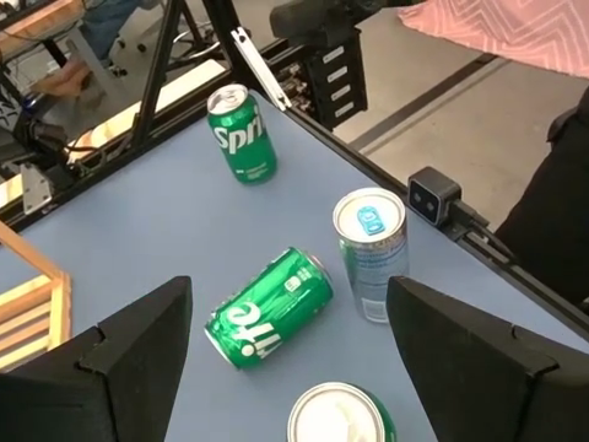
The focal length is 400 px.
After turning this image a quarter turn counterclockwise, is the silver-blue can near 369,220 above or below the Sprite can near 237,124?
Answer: above
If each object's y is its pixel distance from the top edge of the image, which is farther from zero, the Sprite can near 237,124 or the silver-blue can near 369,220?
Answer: the silver-blue can
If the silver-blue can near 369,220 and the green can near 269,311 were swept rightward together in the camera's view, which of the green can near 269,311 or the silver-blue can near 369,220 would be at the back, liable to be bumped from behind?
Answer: the green can
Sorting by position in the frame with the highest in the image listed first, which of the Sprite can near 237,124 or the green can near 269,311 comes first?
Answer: the Sprite can
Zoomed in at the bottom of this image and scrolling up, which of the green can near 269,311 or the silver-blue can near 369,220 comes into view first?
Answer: the green can
